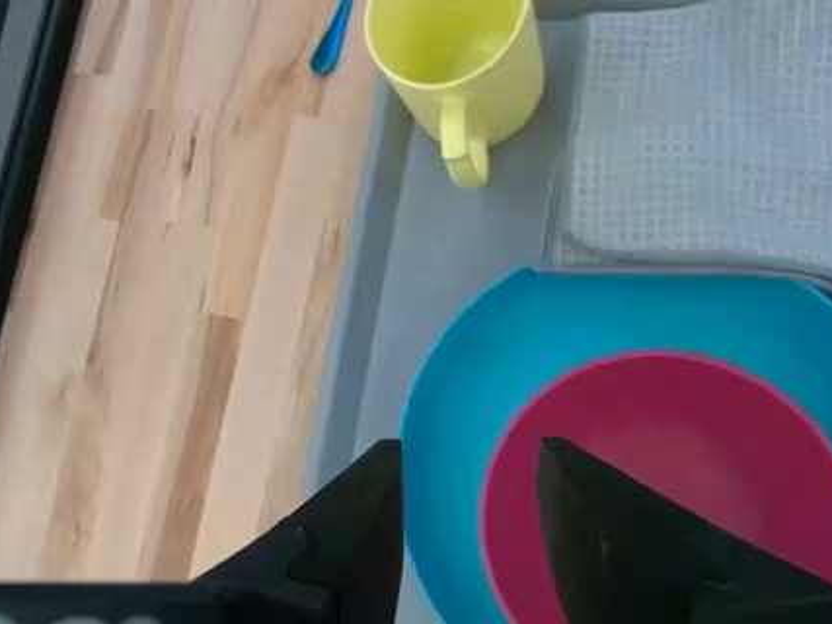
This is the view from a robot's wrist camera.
Which way should I jog the tool to line it up with the bowl near <688, 486>, left or right? Use a full sentence.
From the hand's current position, the bowl near <688, 486> is to the right.
Would moving the gripper 0.4 m in its pointing direction leave it still before the bowl near <688, 486>? (yes/no)
No.
